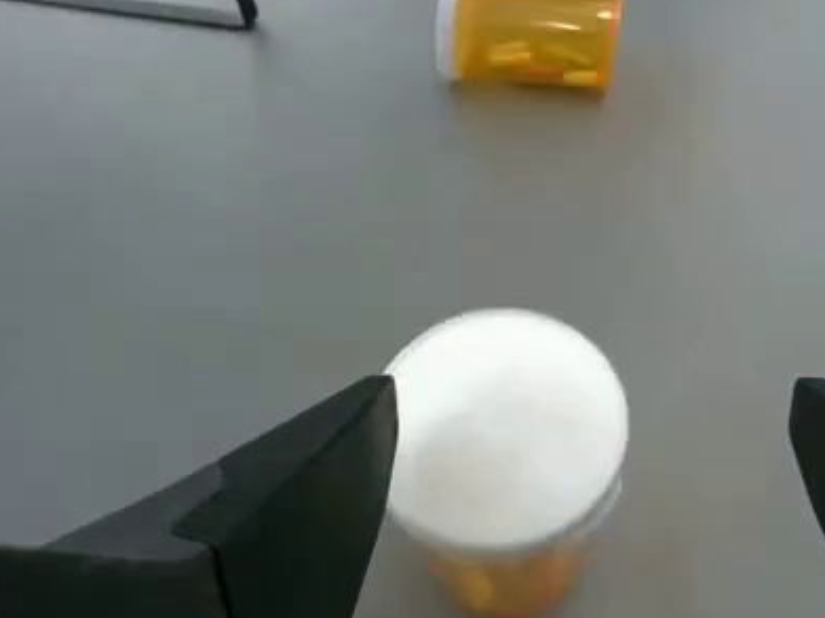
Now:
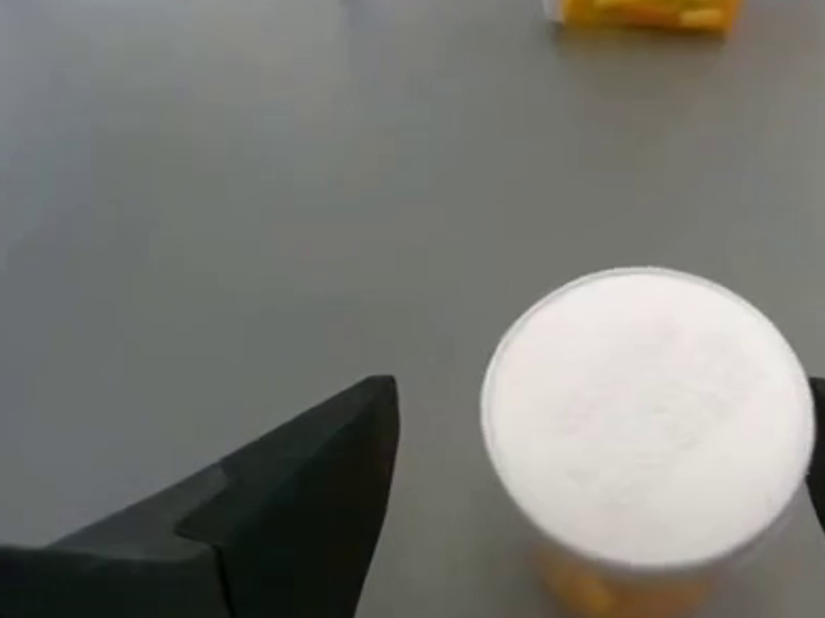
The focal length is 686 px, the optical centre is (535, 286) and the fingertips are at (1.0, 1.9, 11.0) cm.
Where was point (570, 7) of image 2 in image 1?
[465, 65]
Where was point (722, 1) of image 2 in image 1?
[598, 63]
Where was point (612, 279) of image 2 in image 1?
[484, 318]
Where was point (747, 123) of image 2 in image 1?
[620, 174]
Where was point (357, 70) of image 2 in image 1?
[268, 121]
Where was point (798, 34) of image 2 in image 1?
[666, 93]
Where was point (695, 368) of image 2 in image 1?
[531, 393]
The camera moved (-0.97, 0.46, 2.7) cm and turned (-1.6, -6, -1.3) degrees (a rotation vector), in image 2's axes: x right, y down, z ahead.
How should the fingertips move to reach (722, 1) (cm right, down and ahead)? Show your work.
Match in image 1: (598, 63)
Lens distortion: small
With the camera's turn undone = (598, 63) rotated by (1.6, 6, 1.3) degrees = (678, 40)
Disparity in x = 678 − 722 = -44 px
Pixels from centre = 678 − 535 = 143 px
Depth = (focal length × move right − pixels from centre × move ahead) / disparity = (686 × (-0.97) − 143 × 2.7) / (-44) = (-665.42 − 386.1) / (-44) = -1051.52 / (-44) = 23.9 cm
Right of the camera = (x − centre x) × depth / focal length = (722 − 535) × 23.9 / 686 = 6.5 cm
Down from the camera = (y − centre y) × depth / focal length = (1 − 286) × 23.9 / 686 = -9.9 cm
Offset = (right, down, depth) − fingertips = (6.5, -9.9, 23.9) − (1.0, 1.9, 11.0) = (5.5, -11.8, 12.9) cm
Is that point where the fingertips would close? no
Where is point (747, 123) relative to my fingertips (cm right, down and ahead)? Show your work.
Match in image 1: (620, 174)
Lens distortion: small
With the camera's turn undone = (620, 174) rotated by (1.6, 6, 1.3) degrees = (698, 155)
Disparity in x = 698 − 747 = -49 px
Pixels from centre = 698 − 535 = 163 px
Depth = (focal length × move right − pixels from centre × move ahead) / disparity = (686 × (-0.97) − 163 × 2.7) / (-49) = (-665.42 − 440.1) / (-49) = -1105.52 / (-49) = 22.6 cm
Right of the camera = (x − centre x) × depth / focal length = (747 − 535) × 22.6 / 686 = 7.0 cm
Down from the camera = (y − centre y) × depth / focal length = (123 − 286) × 22.6 / 686 = -5.4 cm
Offset = (right, down, depth) − fingertips = (7.0, -5.4, 22.6) − (1.0, 1.9, 11.0) = (6.0, -7.3, 11.6) cm
Is that point where the fingertips would close? no
